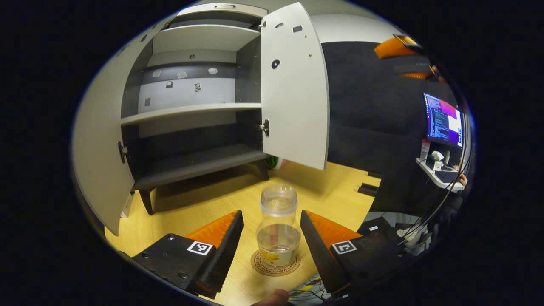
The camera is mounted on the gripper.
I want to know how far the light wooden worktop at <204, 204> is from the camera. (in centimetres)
35.8 cm
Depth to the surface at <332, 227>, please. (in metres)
0.095 m
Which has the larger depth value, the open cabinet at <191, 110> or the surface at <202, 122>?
the surface at <202, 122>
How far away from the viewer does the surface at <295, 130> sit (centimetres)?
34.7 cm
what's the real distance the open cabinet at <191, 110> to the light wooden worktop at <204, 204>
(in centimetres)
31.2 cm
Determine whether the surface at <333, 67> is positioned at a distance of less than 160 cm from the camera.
yes
